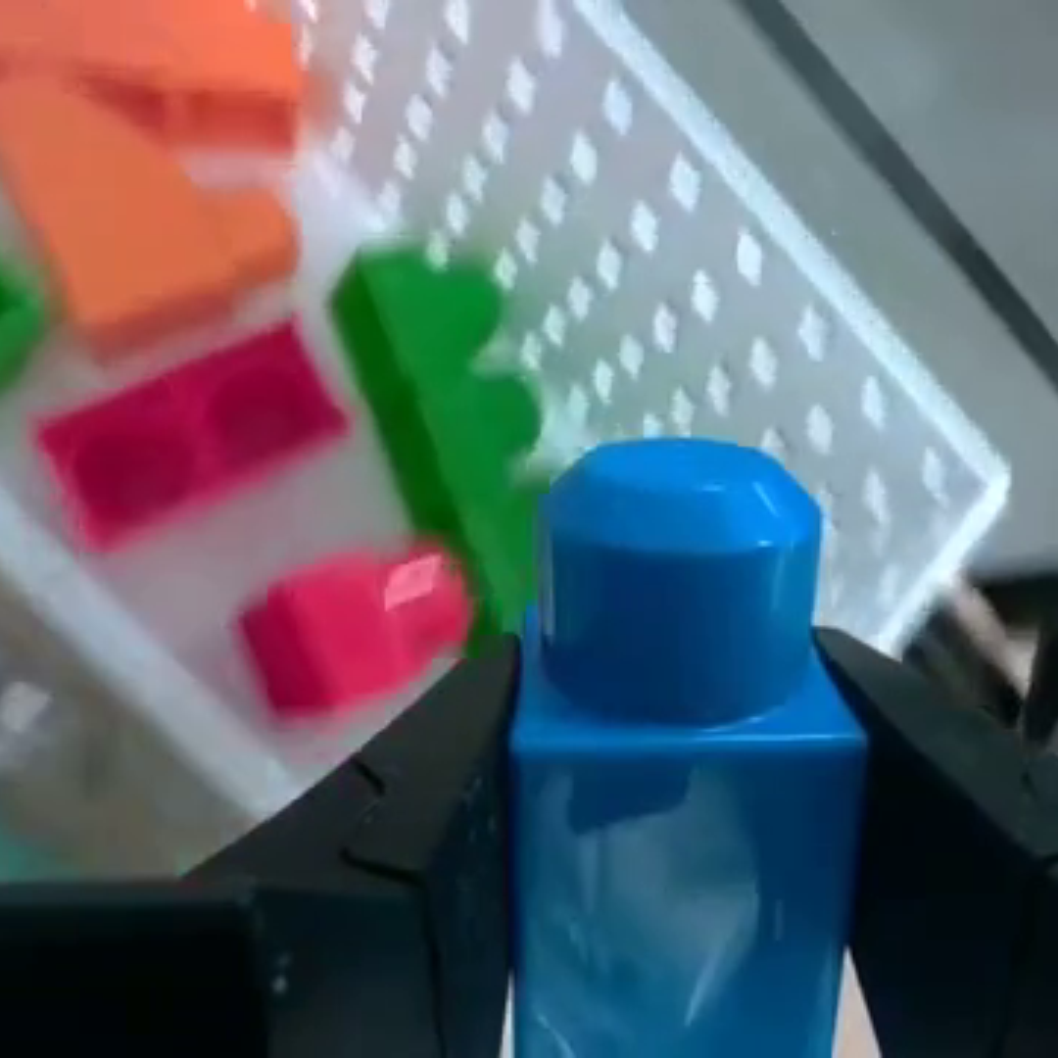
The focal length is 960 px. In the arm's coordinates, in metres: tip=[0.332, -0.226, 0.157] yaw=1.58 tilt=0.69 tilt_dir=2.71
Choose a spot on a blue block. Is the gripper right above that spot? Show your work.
Blue block: pixel (686, 730)
Where the gripper would land: (435, 736)
Offset right in the picture ≈ -0.011 m (measured in the arm's xy plane; from this camera angle, the point appears right of the landing spot)
Offset up in the picture ≈ -0.006 m
Picture right, in the arm's axes = (cos(yaw), sin(yaw)) = (cos(1.58), sin(1.58)) = (-0.009, 1.000)
Picture up, in the arm's axes = (-sin(yaw), cos(yaw)) = (-1.000, -0.009)
Move = offset right * picture right + offset up * picture up = -0.011 * (-0.009, 1.000) + (-0.006) * (-1.000, -0.009) = (0.006, -0.011) m
Target = tip + move = (0.332, -0.226) + (0.006, -0.011) = (0.338, -0.237) m
Distance to move = sqrt(0.006^2 + (-0.011)^2) = 0.013 m
Lined up (within 0.02 m)? 0.013 < 0.02, so yes
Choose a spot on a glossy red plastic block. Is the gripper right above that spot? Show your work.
Glossy red plastic block: pixel (163, 445)
Where the gripper would land: (435, 736)
Offset right in the picture ≈ -0.071 m
Offset up in the picture ≈ 0.062 m
Picture right, in the arm's axes = (cos(yaw), sin(yaw)) = (cos(1.58), sin(1.58)) = (-0.009, 1.000)
Picture up, in the arm's axes = (-sin(yaw), cos(yaw)) = (-1.000, -0.009)
Move = offset right * picture right + offset up * picture up = -0.071 * (-0.009, 1.000) + 0.062 * (-1.000, -0.009) = (-0.061, -0.072) m
Target = tip + move = (0.332, -0.226) + (-0.061, -0.072) = (0.271, -0.298) m
Distance to move = sqrt((-0.061)^2 + (-0.072)^2) = 0.094 m
Lined up (within 0.02 m)? 0.094 >= 0.02, so no
